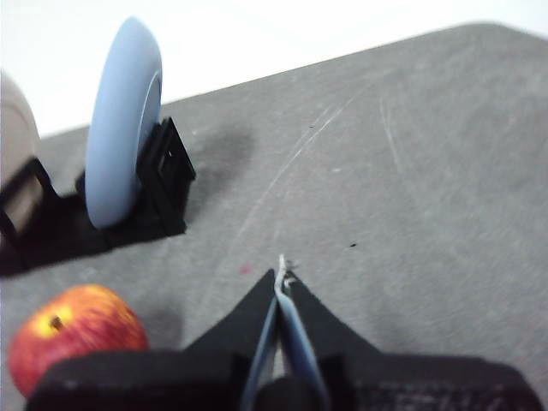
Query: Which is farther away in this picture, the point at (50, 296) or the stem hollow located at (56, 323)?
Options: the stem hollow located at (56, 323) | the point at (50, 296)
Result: the point at (50, 296)
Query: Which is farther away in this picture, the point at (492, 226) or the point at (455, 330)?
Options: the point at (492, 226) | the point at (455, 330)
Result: the point at (492, 226)
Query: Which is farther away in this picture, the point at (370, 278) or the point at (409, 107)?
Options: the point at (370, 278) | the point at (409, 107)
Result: the point at (409, 107)
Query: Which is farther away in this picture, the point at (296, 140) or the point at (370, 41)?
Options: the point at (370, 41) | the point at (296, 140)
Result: the point at (370, 41)
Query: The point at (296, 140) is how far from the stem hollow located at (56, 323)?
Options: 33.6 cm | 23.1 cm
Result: 33.6 cm
